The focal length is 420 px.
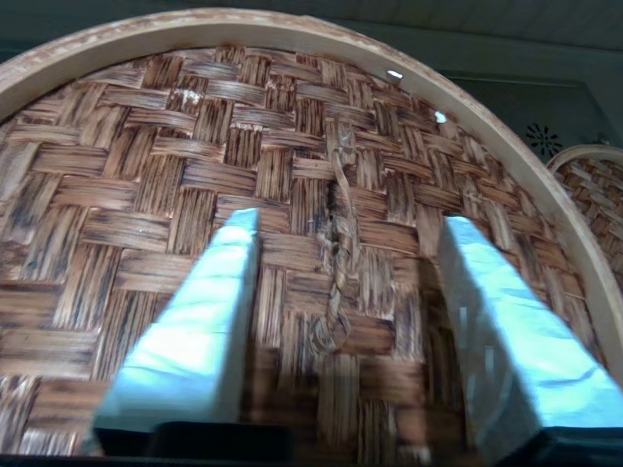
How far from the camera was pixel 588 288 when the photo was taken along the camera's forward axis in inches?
6.71

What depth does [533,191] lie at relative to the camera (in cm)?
18.9

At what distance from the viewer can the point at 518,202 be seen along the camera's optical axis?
184mm

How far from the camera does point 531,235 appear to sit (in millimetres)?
177

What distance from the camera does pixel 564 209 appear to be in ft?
0.591

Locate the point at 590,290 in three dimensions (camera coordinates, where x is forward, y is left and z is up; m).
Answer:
(0.170, -0.114, -0.024)

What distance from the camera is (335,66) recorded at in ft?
0.624

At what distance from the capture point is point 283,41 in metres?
0.181

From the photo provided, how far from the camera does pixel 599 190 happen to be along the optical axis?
0.389 m

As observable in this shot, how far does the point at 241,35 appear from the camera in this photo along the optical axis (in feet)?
0.572
